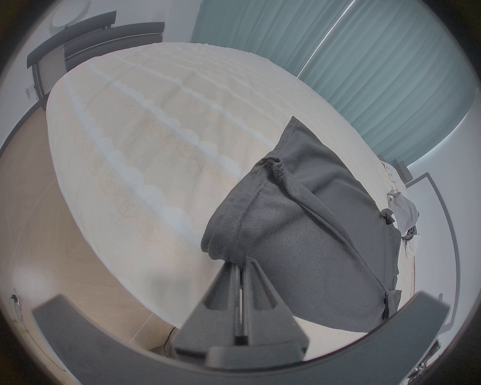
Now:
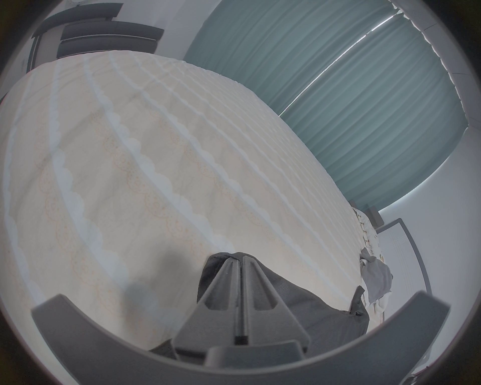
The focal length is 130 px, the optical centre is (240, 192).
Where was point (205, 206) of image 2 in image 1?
[270, 112]
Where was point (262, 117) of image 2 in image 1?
[283, 78]
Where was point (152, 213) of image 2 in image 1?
[249, 109]
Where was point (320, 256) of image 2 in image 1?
[345, 161]
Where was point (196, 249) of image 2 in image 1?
[272, 124]
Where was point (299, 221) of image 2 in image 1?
[324, 136]
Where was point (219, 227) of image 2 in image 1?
[279, 121]
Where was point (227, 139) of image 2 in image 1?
[267, 89]
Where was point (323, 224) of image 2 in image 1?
[346, 149]
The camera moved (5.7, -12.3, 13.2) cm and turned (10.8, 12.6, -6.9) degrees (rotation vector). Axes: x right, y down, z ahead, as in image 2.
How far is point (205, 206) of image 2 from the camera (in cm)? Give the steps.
Same point in image 1: (270, 112)
Lens distortion: too large to triangulate
Estimated depth ~ 13.4 cm
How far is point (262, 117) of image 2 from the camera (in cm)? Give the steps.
Same point in image 1: (283, 78)
Lens distortion: too large to triangulate
Estimated depth ~ 51.7 cm
